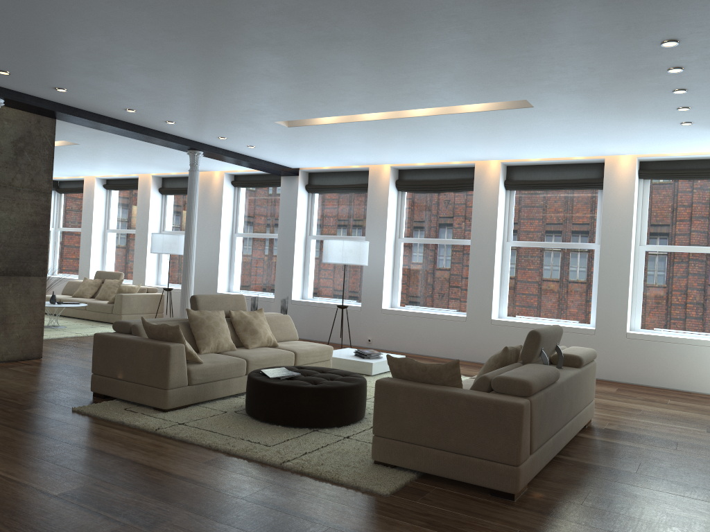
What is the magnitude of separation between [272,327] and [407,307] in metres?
3.48

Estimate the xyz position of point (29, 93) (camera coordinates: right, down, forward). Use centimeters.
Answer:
(-352, -186, 665)

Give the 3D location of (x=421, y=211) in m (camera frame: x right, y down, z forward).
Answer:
(1.10, -0.90, 10.13)

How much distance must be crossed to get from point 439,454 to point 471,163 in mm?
6233

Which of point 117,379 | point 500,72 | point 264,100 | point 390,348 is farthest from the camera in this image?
point 390,348

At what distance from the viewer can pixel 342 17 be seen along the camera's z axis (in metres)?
4.11

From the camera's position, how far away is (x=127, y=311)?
36.8 ft

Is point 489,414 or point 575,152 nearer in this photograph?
point 489,414

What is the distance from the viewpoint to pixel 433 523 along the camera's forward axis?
10.7ft

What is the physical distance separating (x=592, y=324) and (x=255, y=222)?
21.1ft

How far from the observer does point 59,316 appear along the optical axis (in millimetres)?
11955

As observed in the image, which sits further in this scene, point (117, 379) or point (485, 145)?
point (485, 145)

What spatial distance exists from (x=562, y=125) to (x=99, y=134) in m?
6.22

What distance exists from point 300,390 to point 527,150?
490 centimetres

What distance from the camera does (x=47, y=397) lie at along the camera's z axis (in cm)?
553

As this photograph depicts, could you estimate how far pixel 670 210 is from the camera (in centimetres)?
826

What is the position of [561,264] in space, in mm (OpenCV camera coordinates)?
(2994, -15, 8925)

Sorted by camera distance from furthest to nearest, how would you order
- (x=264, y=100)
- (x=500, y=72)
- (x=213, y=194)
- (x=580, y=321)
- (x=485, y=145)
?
(x=213, y=194) > (x=580, y=321) > (x=485, y=145) > (x=264, y=100) > (x=500, y=72)

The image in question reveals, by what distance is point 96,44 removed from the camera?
4.94 meters

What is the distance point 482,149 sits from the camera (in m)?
8.19

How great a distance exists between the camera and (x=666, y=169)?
822cm

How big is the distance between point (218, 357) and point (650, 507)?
3820 mm

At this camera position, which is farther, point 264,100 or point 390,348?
point 390,348
